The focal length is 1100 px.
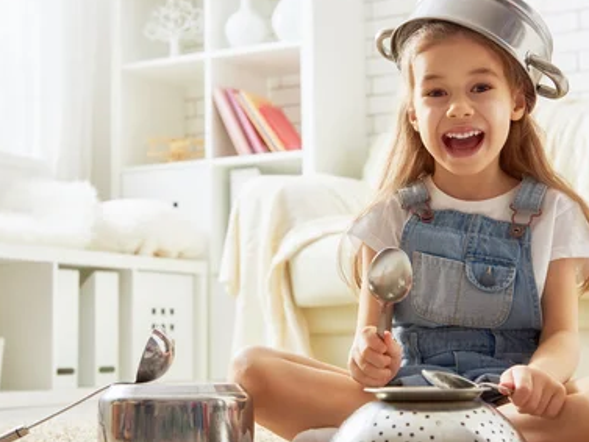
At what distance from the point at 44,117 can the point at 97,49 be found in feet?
1.42

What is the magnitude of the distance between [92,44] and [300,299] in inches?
63.4

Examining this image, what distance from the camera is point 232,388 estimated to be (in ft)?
3.59

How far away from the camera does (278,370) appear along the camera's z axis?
1.26 m

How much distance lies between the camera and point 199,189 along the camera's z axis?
3.66m

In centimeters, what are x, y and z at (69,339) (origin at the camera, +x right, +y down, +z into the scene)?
(-61, 32, 300)

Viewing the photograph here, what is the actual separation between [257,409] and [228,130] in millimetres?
2457

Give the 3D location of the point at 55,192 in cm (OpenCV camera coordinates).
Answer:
(-74, -9, 340)

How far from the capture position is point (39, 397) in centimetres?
280

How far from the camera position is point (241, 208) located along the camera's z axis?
2978mm

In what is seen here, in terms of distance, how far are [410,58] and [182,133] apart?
9.51ft

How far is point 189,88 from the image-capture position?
418 centimetres

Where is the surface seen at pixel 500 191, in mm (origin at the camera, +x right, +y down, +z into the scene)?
(265, -38, 1406)

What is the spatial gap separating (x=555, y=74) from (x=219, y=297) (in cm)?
239

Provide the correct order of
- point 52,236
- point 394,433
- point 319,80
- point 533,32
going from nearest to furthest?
point 394,433 → point 533,32 → point 52,236 → point 319,80

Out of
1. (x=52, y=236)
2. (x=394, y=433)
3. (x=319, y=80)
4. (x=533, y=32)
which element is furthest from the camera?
(x=319, y=80)

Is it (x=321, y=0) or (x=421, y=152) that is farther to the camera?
(x=321, y=0)

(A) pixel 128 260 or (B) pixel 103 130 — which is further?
(B) pixel 103 130

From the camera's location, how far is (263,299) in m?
2.82

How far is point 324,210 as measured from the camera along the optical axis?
2940 millimetres

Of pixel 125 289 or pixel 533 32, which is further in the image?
pixel 125 289

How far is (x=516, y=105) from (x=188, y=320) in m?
2.28

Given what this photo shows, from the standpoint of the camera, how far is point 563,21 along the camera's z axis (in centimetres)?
356
